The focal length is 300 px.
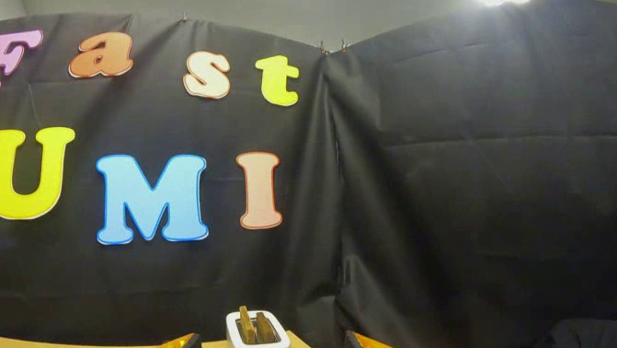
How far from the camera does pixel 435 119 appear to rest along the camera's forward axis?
3.093ft

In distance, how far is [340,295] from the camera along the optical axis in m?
1.082

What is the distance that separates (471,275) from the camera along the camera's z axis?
0.766 metres

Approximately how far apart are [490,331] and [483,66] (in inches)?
36.95

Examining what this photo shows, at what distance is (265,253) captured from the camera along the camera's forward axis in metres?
1.095

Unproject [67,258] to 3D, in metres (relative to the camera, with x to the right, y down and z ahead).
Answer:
(-0.753, 0.272, 0.663)

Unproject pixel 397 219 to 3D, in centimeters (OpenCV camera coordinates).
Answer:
(32.8, 17.8, 103.6)

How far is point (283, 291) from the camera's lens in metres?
1.086

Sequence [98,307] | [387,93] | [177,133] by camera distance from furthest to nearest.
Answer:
[387,93] > [177,133] > [98,307]

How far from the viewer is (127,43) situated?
0.884 meters

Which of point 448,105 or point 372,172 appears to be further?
point 372,172

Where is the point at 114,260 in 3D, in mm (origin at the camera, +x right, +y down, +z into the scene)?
(-617, 295, 759)

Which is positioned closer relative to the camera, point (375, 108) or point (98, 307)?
point (98, 307)

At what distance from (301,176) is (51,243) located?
98.0 centimetres

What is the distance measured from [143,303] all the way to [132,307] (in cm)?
4.3

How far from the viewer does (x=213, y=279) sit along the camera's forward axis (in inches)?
37.66

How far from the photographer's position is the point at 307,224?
116.9cm

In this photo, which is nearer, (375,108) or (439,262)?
(439,262)

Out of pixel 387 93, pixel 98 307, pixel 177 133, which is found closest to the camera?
pixel 98 307

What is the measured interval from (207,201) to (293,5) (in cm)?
129.4

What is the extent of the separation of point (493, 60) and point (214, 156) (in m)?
1.051

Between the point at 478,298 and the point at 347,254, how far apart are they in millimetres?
589

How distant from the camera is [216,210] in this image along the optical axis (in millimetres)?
1003
